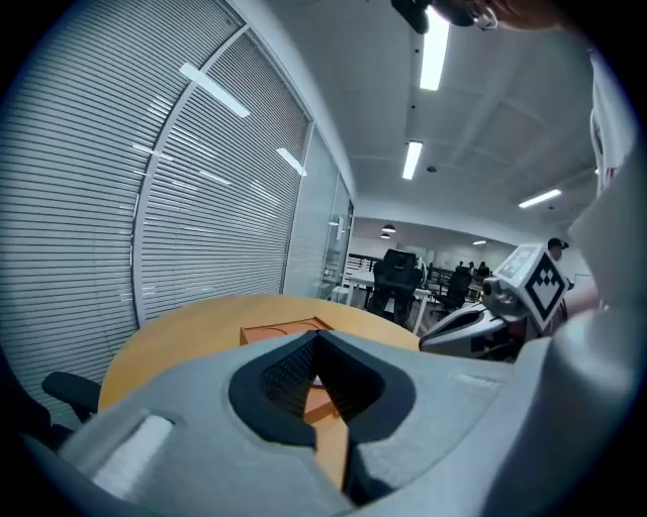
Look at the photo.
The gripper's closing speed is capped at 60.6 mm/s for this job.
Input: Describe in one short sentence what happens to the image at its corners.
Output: The corners fade to black because of the wide-angle lens.
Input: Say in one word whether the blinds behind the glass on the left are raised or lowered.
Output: Lowered
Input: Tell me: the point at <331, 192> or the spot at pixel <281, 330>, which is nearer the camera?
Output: The spot at pixel <281, 330>
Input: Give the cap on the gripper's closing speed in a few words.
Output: 60.6 mm/s
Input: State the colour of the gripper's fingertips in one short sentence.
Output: The gripper's fingertips are black.
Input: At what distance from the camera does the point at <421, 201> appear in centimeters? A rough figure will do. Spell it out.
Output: Three hundred ninety-five centimetres
